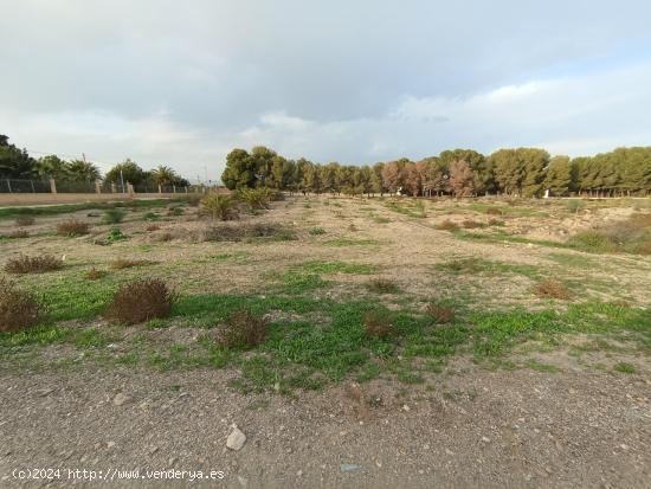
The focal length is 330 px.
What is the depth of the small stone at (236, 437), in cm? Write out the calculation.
Edge pixels: (238, 426), (228, 449)
Physical size ~ 20.2 cm
Size in the image = sqrt((238 - 228)**2 + (449 - 426)**2) = 25 px
Distance from the camera = focal length * physical size / size in the image = 330 * 20.2 / 25 = 266.6 cm
